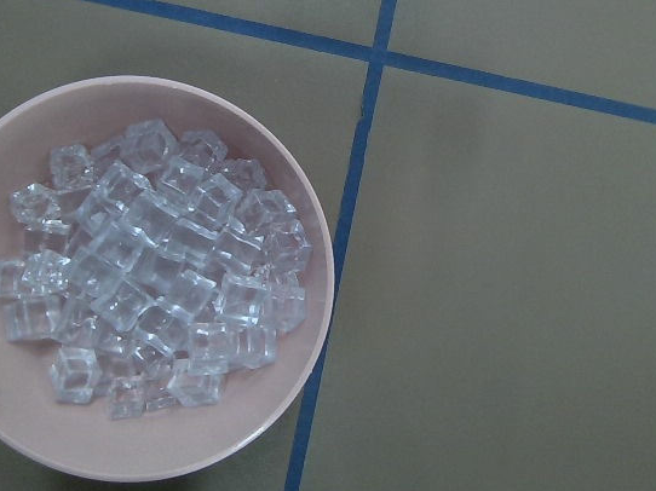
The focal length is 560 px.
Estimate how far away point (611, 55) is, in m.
0.390
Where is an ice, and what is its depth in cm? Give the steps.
Pixel: (76, 373)
Endpoints: (73, 401), (77, 348)
Apparent size = sqrt((77 - 73)^2 + (401 - 348)^2) = 53 px
True size ≈ 3.0 cm
Distance from the camera = focal length * true size / apparent size = 560 * 3.0 / 53 = 31.7 cm
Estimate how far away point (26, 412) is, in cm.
29.6
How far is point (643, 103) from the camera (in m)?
0.392
